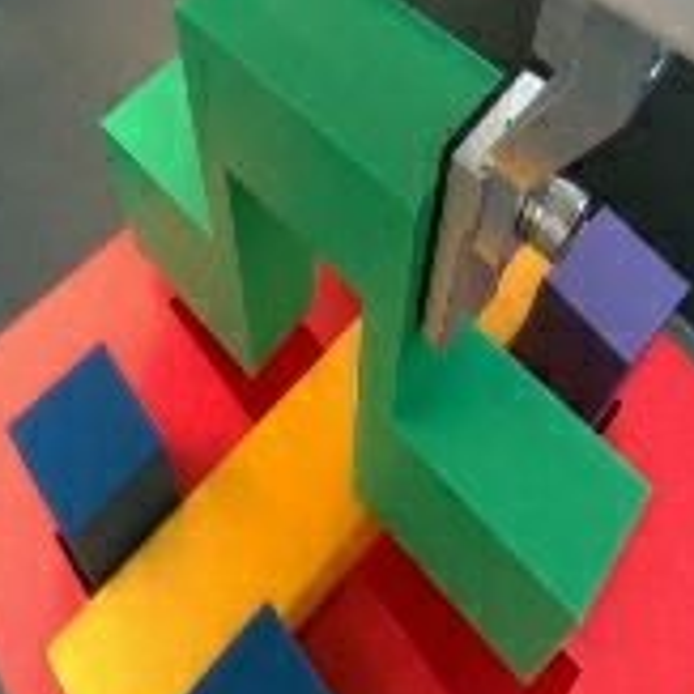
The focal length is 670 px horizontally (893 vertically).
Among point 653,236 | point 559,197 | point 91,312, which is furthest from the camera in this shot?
point 653,236

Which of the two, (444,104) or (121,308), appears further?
(121,308)

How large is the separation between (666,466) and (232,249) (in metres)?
0.161

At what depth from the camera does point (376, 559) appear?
0.238 meters

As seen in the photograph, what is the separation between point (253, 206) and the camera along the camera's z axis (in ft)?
0.553

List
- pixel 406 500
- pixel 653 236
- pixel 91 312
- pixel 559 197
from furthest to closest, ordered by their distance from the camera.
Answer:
1. pixel 653 236
2. pixel 91 312
3. pixel 406 500
4. pixel 559 197

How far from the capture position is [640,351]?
0.187 meters

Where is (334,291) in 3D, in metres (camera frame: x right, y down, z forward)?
(-0.005, -0.016, 0.254)

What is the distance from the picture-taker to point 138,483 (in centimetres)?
16.7

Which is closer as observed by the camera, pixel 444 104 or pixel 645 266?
pixel 444 104

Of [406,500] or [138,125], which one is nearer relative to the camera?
[406,500]

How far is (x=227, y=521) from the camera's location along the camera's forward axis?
0.609ft

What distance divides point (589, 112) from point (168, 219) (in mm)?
133

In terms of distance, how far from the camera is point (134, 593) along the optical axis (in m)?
0.176

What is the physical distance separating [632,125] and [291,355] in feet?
0.564

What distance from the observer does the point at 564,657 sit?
0.212 metres

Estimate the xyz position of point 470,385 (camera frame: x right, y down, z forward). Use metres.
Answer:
(0.029, 0.007, 0.162)

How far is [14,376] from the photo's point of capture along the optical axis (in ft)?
0.755

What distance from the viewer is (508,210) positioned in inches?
4.30

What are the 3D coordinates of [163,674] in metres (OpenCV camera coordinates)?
(-0.047, 0.063, 0.169)

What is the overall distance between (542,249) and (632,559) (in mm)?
139

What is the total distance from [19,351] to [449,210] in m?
0.183

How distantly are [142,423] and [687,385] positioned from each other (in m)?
0.193
